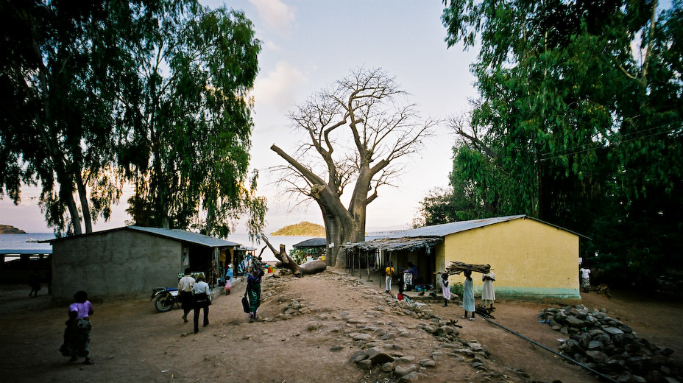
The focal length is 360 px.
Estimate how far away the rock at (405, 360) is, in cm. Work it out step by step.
Endpoints: (394, 360), (414, 359)
Physical span: about 33.7 cm
Apparent span = sqrt((414 - 394)^2 + (360 - 359)^2) = 20 px
Distance = focal length * physical span / apparent span = 360 * 33.7 / 20 = 606.6 cm
